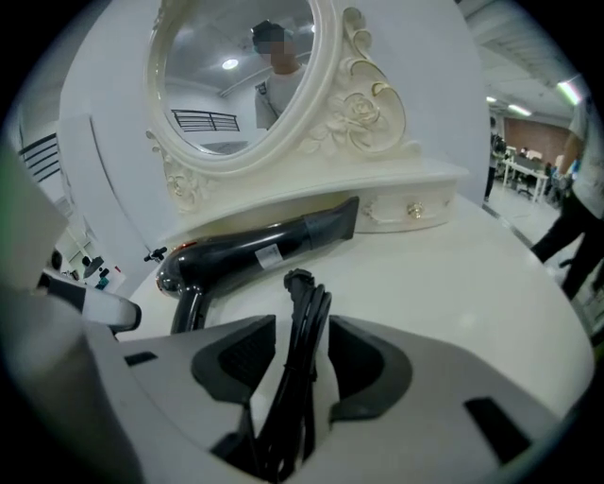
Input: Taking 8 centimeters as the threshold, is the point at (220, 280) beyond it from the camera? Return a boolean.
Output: true
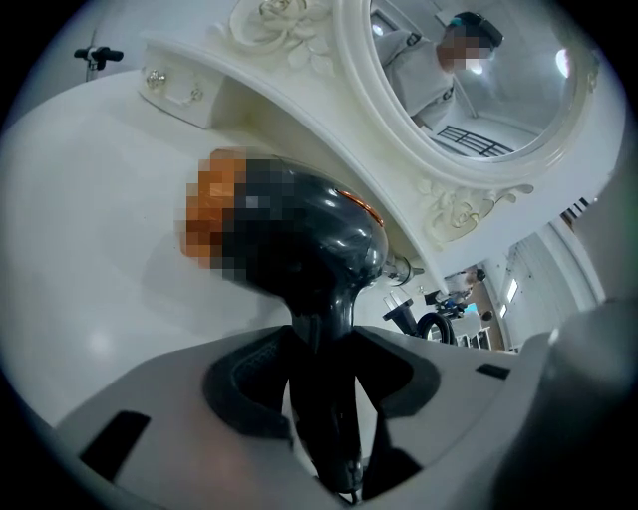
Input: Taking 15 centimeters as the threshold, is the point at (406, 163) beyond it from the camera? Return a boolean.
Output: true
